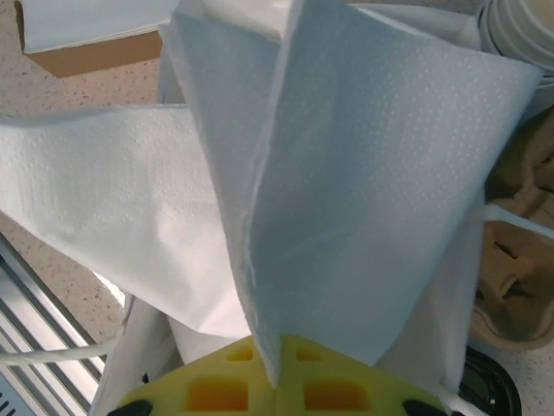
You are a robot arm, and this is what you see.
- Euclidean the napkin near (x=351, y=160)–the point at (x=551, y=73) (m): 0.258
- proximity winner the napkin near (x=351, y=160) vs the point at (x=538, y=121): napkin near (x=351, y=160)
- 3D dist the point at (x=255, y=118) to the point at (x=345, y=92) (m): 0.023
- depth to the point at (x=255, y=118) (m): 0.101
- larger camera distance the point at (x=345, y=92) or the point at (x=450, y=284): point at (x=450, y=284)
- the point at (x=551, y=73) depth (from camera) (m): 0.281
